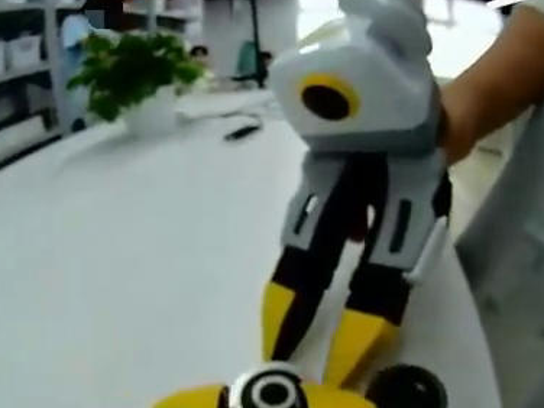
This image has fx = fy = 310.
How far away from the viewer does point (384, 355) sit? roughly 0.15 meters
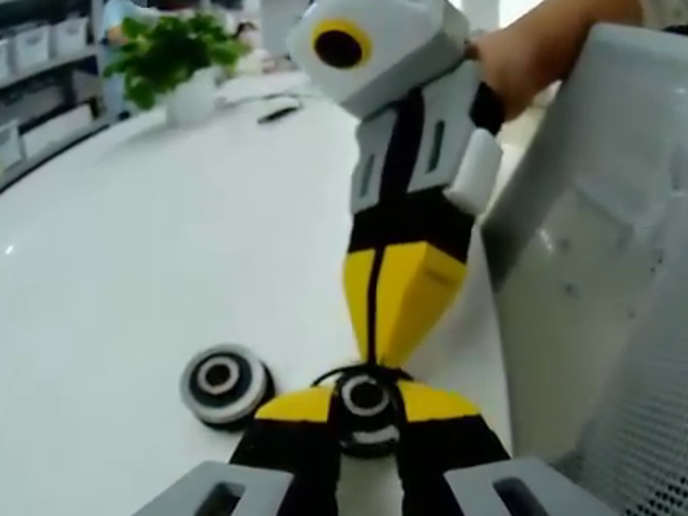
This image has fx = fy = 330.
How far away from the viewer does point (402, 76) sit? roughly 0.13 meters
